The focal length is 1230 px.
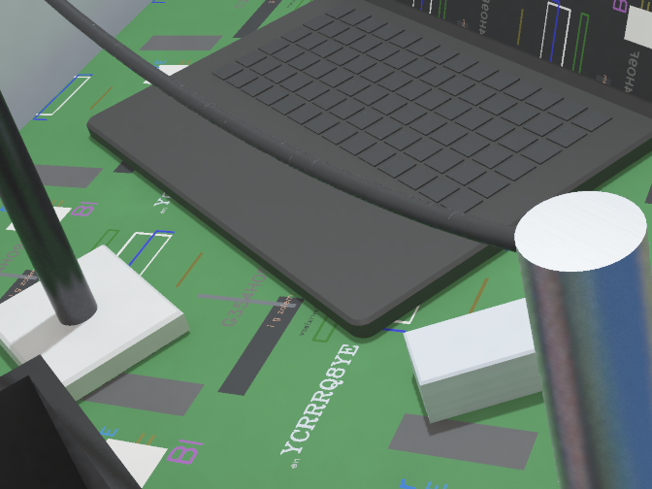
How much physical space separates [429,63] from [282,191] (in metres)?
0.14

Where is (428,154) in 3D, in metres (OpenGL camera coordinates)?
(0.057, 0.050, -0.691)

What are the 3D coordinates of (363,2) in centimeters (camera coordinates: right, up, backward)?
(2.6, 17.0, -86.7)

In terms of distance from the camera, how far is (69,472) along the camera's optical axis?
21.56 inches

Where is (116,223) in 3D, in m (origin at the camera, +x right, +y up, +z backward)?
(-0.124, 0.012, -0.735)

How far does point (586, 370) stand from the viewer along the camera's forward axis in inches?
8.37

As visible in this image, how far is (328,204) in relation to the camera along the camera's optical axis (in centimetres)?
67.7

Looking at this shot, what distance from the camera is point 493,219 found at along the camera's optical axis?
2.069 ft

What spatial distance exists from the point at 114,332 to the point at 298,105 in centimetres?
21.5

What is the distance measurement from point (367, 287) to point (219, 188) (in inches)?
5.66

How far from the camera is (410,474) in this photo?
52.2 cm

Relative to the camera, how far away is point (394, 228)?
64.5 cm

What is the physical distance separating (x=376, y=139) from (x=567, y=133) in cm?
11.2

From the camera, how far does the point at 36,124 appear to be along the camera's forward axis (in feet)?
2.82

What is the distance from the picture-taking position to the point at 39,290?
26.42 inches

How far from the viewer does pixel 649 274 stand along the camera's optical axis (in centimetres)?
20.8
